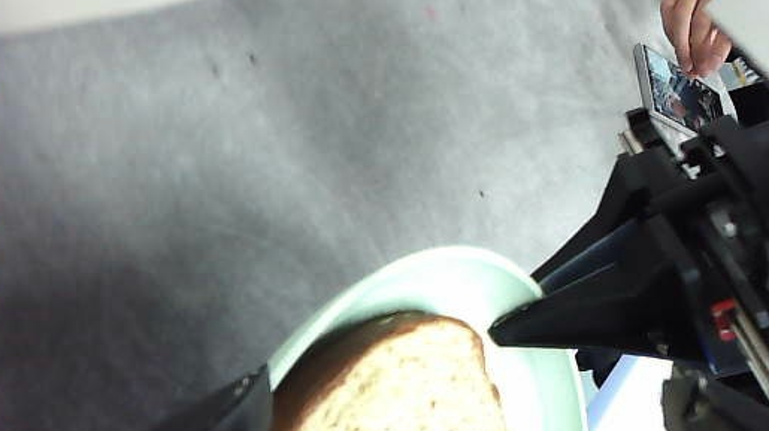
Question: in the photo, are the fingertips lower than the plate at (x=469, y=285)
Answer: yes

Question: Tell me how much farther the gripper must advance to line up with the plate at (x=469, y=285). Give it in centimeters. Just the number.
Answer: 7.4

